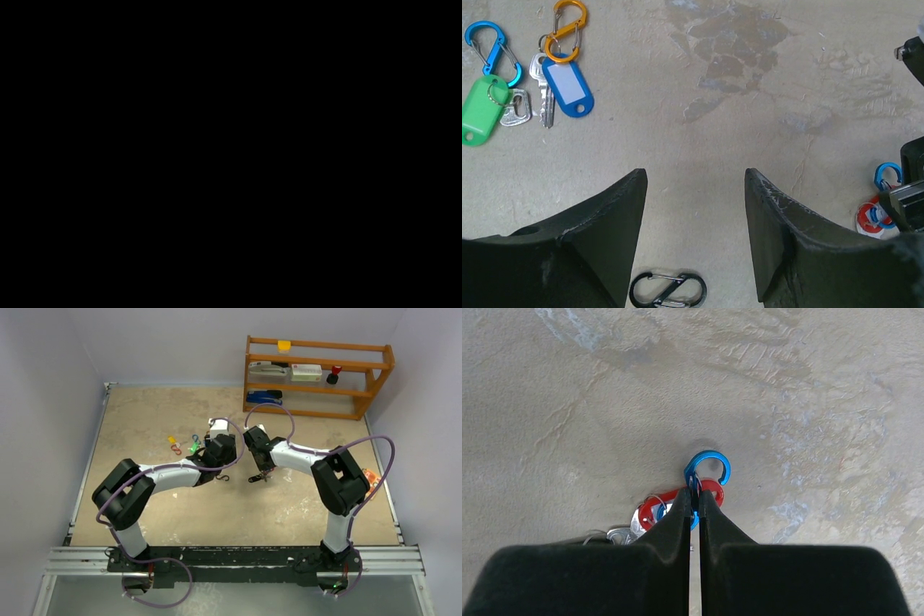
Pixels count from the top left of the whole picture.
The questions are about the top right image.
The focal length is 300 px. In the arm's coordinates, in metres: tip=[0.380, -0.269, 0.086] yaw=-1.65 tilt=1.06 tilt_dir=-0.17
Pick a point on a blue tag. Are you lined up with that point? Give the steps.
Blue tag: at (569, 85)
Where the gripper would land if it went straight down: (682, 181)
Gap right in the image: about -0.081 m
Gap up in the image: about 0.065 m
Image right, in the arm's axes = (cos(yaw), sin(yaw)) = (cos(-1.65), sin(-1.65)) = (-0.079, -0.997)
Image up, in the arm's axes = (-sin(yaw), cos(yaw)) = (0.997, -0.079)
Move = gap right * image right + gap up * image up = -0.081 * (-0.079, -0.997) + 0.065 * (0.997, -0.079) = (0.071, 0.076) m
New position = tip + move = (0.380, -0.269) + (0.071, 0.076) = (0.451, -0.193) m
Distance to move = sqrt(0.071^2 + 0.076^2) = 0.104 m
Lined up (within 0.02 m)? 0.104 >= 0.02, so no
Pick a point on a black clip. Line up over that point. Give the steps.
Black clip: at (667, 291)
Where the gripper would land if it went straight down: (682, 181)
Gap right in the image: about -0.009 m
Gap up in the image: about -0.072 m
Image right, in the arm's axes = (cos(yaw), sin(yaw)) = (cos(-1.65), sin(-1.65)) = (-0.079, -0.997)
Image up, in the arm's axes = (-sin(yaw), cos(yaw)) = (0.997, -0.079)
Move = gap right * image right + gap up * image up = -0.009 * (-0.079, -0.997) + (-0.072) * (0.997, -0.079) = (-0.071, 0.015) m
New position = tip + move = (0.380, -0.269) + (-0.071, 0.015) = (0.309, -0.254) m
Distance to move = sqrt((-0.071)^2 + 0.015^2) = 0.073 m
Lined up already (within 0.02 m)? 0.073 >= 0.02, so no
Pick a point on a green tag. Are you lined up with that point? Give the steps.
Green tag: at (481, 112)
Where the gripper would land if it went straight down: (682, 181)
Gap right in the image: about -0.133 m
Gap up in the image: about 0.043 m
Image right, in the arm's axes = (cos(yaw), sin(yaw)) = (cos(-1.65), sin(-1.65)) = (-0.079, -0.997)
Image up, in the arm's axes = (-sin(yaw), cos(yaw)) = (0.997, -0.079)
Move = gap right * image right + gap up * image up = -0.133 * (-0.079, -0.997) + 0.043 * (0.997, -0.079) = (0.053, 0.129) m
New position = tip + move = (0.380, -0.269) + (0.053, 0.129) = (0.433, -0.140) m
Distance to move = sqrt(0.053^2 + 0.129^2) = 0.139 m
Lined up (within 0.02 m)? 0.139 >= 0.02, so no
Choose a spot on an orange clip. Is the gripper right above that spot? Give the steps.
Orange clip: at (565, 30)
Where the gripper would land if it went straight down: (682, 181)
Gap right in the image: about -0.088 m
Gap up in the image: about 0.104 m
Image right, in the arm's axes = (cos(yaw), sin(yaw)) = (cos(-1.65), sin(-1.65)) = (-0.079, -0.997)
Image up, in the arm's axes = (-sin(yaw), cos(yaw)) = (0.997, -0.079)
Move = gap right * image right + gap up * image up = -0.088 * (-0.079, -0.997) + 0.104 * (0.997, -0.079) = (0.111, 0.080) m
New position = tip + move = (0.380, -0.269) + (0.111, 0.080) = (0.491, -0.189) m
Distance to move = sqrt(0.111^2 + 0.080^2) = 0.137 m
Lined up (within 0.02 m)? 0.137 >= 0.02, so no
